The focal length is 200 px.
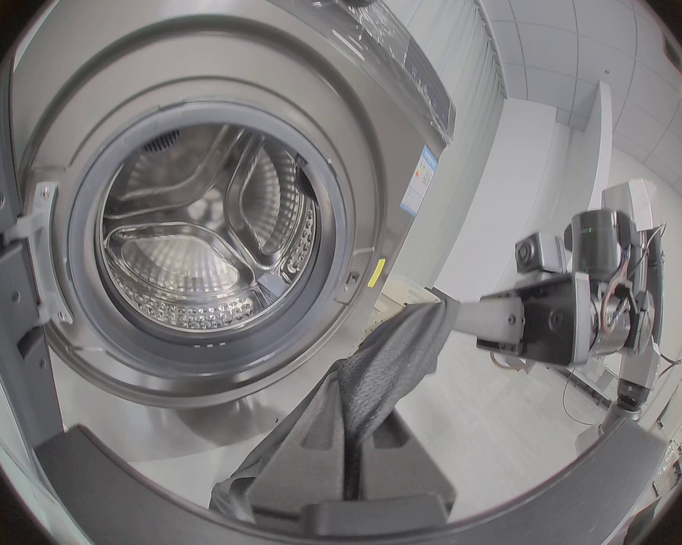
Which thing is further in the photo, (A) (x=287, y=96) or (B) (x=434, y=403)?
(B) (x=434, y=403)

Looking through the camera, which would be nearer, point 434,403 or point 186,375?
point 186,375

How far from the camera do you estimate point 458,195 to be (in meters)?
1.690

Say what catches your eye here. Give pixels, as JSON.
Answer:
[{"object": "cloth", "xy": [392, 358]}]

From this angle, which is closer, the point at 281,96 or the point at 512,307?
the point at 512,307

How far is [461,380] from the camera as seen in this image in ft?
2.958

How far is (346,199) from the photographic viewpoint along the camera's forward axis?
0.784 feet

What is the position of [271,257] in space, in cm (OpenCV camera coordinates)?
(-20.5, -4.4, 56.1)

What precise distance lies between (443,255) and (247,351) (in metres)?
2.337

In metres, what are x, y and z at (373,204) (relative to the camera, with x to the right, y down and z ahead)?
(0.046, -0.098, 0.272)

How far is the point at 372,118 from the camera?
7.59 inches

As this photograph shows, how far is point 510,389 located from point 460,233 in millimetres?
1785

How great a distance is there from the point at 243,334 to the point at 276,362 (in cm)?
7.3

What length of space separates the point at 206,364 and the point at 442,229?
2.033m

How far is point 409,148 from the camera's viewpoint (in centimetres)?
25.2

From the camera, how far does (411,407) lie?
25.61 inches

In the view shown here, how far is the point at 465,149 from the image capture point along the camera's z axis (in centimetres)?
138.2

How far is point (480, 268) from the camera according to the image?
2024 mm
